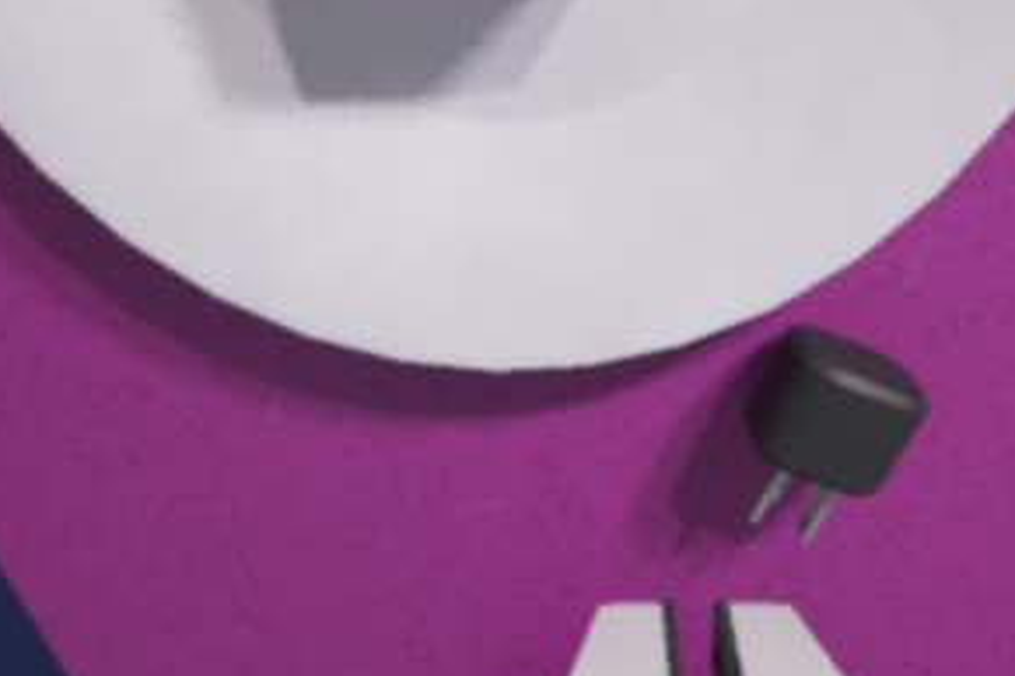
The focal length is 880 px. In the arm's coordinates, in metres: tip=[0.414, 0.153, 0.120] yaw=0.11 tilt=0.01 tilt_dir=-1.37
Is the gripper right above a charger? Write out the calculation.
Charger: at (831, 418)
Going straight down, the gripper lands at: (654, 330)
Offset right in the image ≈ 0.034 m
Offset up in the image ≈ -0.008 m
Image right, in the arm's axes = (cos(yaw), sin(yaw)) = (cos(0.11), sin(0.11)) = (0.994, 0.110)
Image up, in the arm's axes = (-sin(yaw), cos(yaw)) = (-0.110, 0.994)
Move = offset right × image right + offset up × image up = 0.034 × (0.994, 0.110) + (-0.008) × (-0.110, 0.994) = (0.035, -0.004) m
Goal = tip + move = (0.414, 0.153) + (0.035, -0.004) = (0.449, 0.149) m
Length of the move = √(0.035² + (-0.004)²) = 0.035 m
Lined up (within 0.02 m)? 0.035 ≥ 0.02, so no
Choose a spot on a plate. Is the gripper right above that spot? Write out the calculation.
Plate: at (488, 12)
Going straight down, the gripper lands at: (654, 330)
Offset right in the image ≈ -0.033 m
Offset up in the image ≈ 0.068 m
Image right, in the arm's axes = (cos(yaw), sin(yaw)) = (cos(0.11), sin(0.11)) = (0.994, 0.110)
Image up, in the arm's axes = (-sin(yaw), cos(yaw)) = (-0.110, 0.994)
Move = offset right × image right + offset up × image up = -0.033 × (0.994, 0.110) + 0.068 × (-0.110, 0.994) = (-0.040, 0.064) m
Goal = tip + move = (0.414, 0.153) + (-0.040, 0.064) = (0.374, 0.217) m
Length of the move = √((-0.040)² + 0.064²) = 0.075 m
Lined up (within 0.02 m)? 0.075 ≥ 0.02, so no
